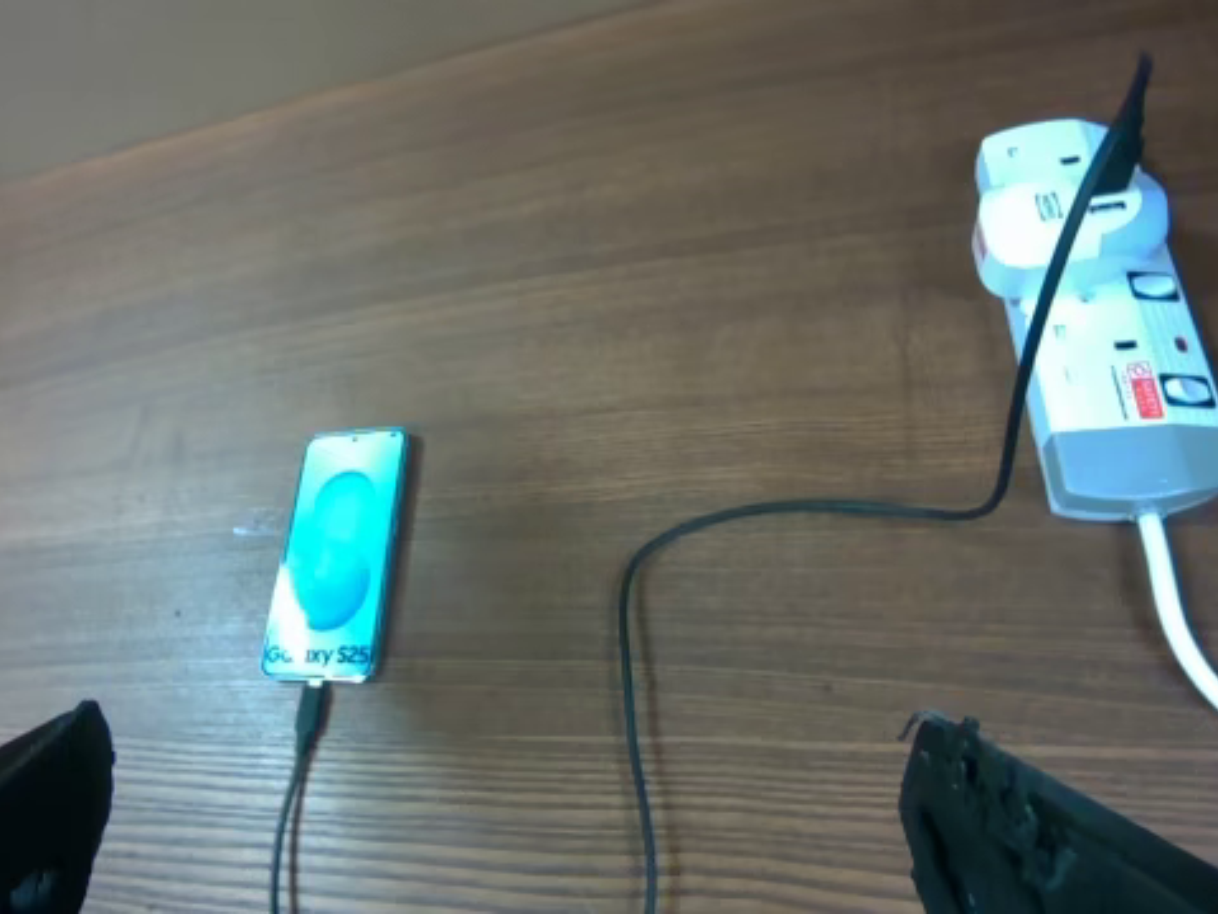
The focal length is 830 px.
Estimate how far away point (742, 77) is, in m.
0.532
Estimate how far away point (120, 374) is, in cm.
60.3
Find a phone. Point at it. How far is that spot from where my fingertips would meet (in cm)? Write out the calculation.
Where the fingertips would meet: at (507, 758), depth ≈ 9.5 cm
Phone: at (328, 605), depth ≈ 44.8 cm
Forward = object depth - fingertip depth = 44.8 - 9.5 = 35.3 cm
Right of the fingertips ≈ -9.8 cm
Down from the fingertips ≈ 4.7 cm
Straight-line distance = √(forward² + right² + down²) = √(35.3² + (-9.8)² + 4.7²) = 36.9 cm
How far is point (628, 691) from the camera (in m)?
0.383
